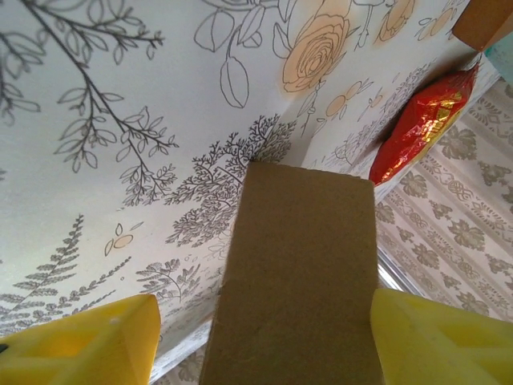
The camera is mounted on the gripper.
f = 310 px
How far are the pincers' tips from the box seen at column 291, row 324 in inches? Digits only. 0.4
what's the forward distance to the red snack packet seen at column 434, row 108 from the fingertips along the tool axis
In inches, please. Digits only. 4.9
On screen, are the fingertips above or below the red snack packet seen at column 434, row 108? below
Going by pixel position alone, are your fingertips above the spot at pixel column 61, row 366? yes
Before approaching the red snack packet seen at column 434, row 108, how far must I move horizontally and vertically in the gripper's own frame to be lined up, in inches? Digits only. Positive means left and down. [-4.1, -1.4]
